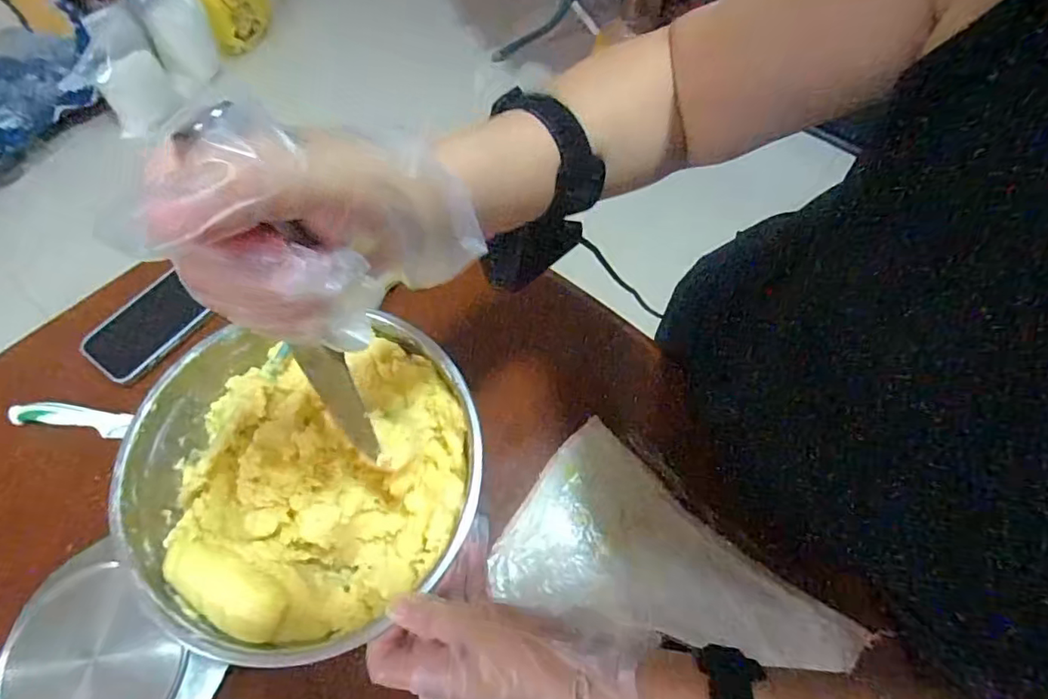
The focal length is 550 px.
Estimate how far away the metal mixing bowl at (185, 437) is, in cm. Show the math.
Edge pixels: (107, 496), (481, 494)
Actual size ≈ 28.4 cm
Apparent size = √((481 − 107)² + (496 − 494)²) = 374 px
Depth = focal length × actual size ÷ apparent size = 550 × 28.4 ÷ 374 = 41.8 cm
